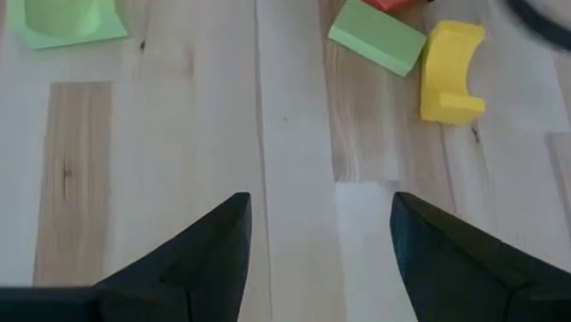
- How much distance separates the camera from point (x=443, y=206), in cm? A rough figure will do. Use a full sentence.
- The depth at point (x=443, y=206) is 25cm.
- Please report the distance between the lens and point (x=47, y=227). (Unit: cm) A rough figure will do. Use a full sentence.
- In this image, the depth of point (x=47, y=227) is roughly 23cm.
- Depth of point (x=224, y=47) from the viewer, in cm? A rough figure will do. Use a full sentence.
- Along the camera's viewing axis, point (x=224, y=47) is 26cm out.
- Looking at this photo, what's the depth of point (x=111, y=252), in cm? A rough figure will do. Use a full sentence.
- The estimated depth of point (x=111, y=252) from the camera is 23cm.
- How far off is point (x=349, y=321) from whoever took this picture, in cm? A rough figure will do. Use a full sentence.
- Point (x=349, y=321) has a depth from the camera of 23cm.
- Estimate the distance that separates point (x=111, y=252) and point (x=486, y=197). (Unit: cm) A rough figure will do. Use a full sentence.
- Going straight from point (x=111, y=252) to point (x=486, y=197) covers 24cm.
